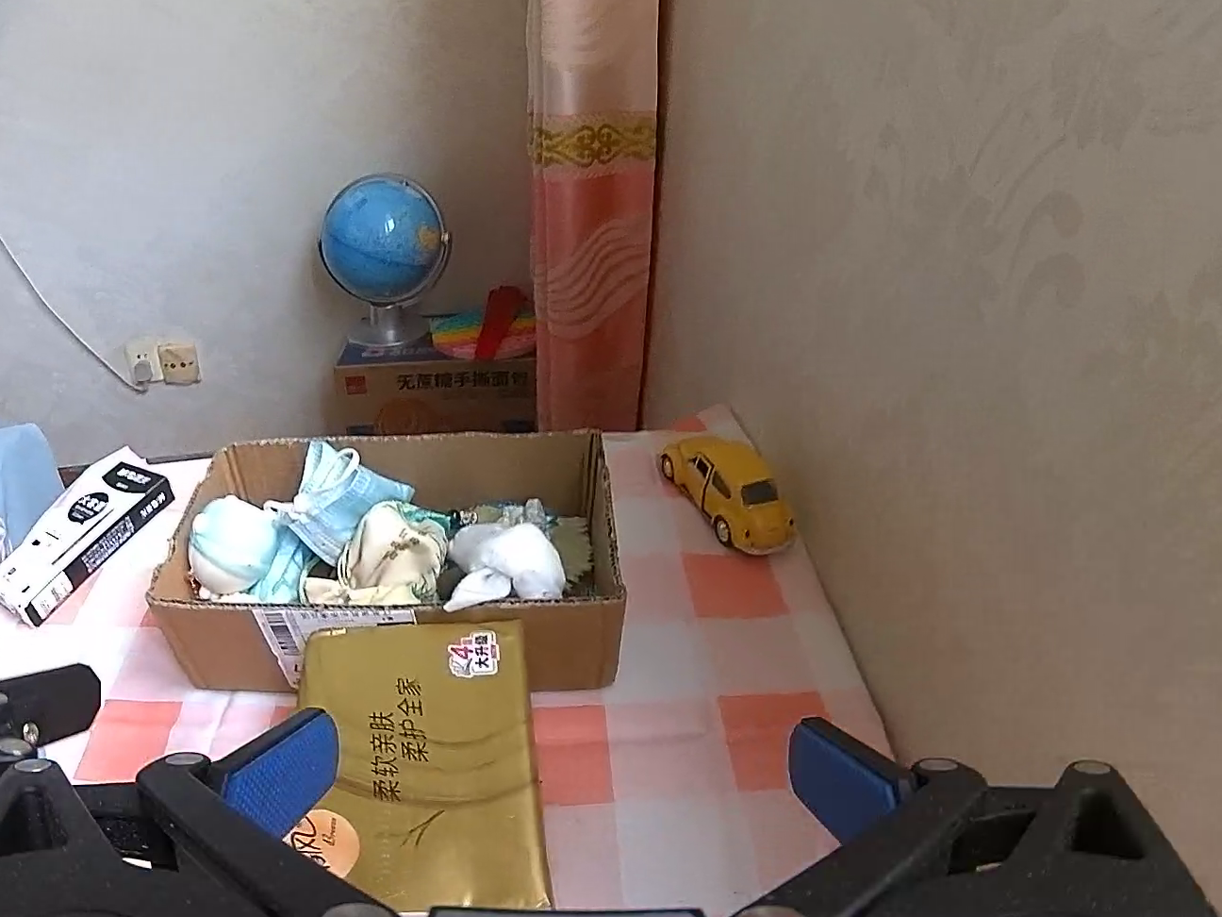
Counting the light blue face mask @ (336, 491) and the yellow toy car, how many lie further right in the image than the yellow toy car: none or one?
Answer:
none
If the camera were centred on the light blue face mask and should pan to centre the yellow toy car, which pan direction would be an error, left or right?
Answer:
left
